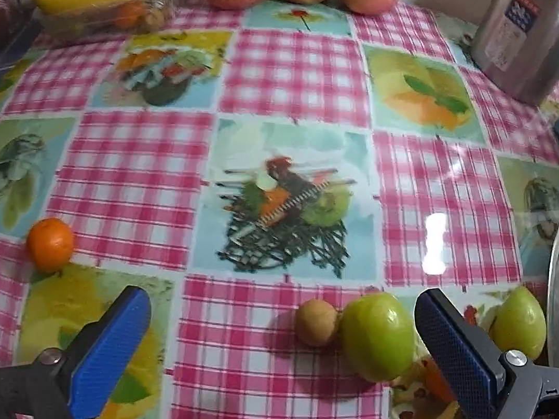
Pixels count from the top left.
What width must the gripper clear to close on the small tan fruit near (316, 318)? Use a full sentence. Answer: For the small tan fruit near (316, 318), the width is 0.022 m.
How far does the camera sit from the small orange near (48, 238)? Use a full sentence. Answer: The distance between the camera and the small orange near (48, 238) comes out to 0.158 m.
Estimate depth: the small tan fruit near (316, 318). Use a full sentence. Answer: From the lens, the small tan fruit near (316, 318) is about 0.157 m away.
